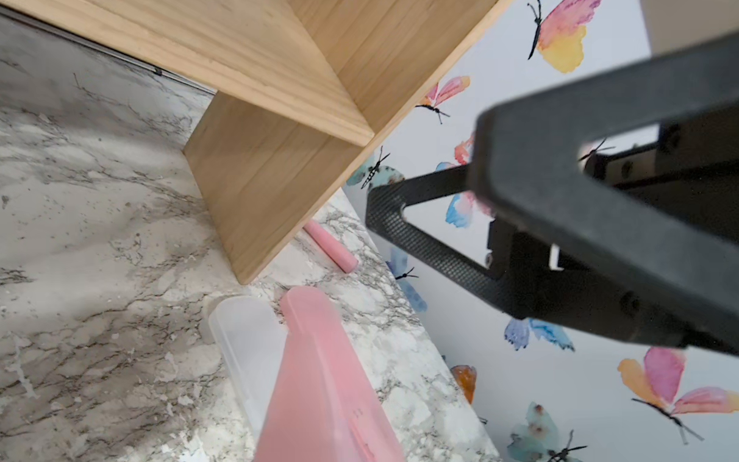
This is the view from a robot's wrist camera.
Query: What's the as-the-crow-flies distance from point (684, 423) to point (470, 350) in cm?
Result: My estimate is 27.5 cm.
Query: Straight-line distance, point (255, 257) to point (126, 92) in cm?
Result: My estimate is 27.8 cm.
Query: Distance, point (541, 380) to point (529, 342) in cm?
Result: Best guess: 5.4 cm.
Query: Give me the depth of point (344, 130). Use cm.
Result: That's 32.8 cm.
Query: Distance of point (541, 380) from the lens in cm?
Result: The depth is 67.3 cm.
